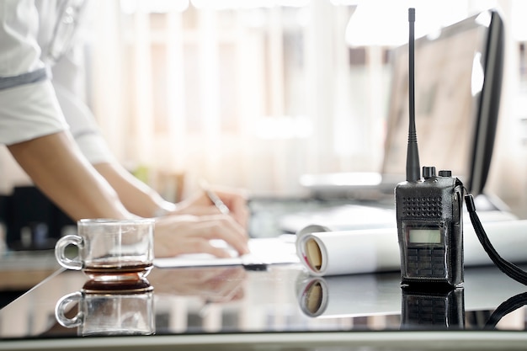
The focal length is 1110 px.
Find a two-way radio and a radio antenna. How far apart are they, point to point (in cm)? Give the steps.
Two-way radio: pixel (428, 210), depth ≈ 116.8 cm
Radio antenna: pixel (412, 132), depth ≈ 120.5 cm
Gap across the image ≈ 8.5 cm
Depth gap = 120.5 − 116.8 = 3.7 cm
Straight-line distance = √(gap across the image² + depth gap²) = √(8.5² + 3.7²) = 9.3 cm
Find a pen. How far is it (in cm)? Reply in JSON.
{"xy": [215, 199], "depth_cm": 200.6}
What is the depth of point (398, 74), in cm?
259.4
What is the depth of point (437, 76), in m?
2.167
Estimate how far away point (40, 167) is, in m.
1.787
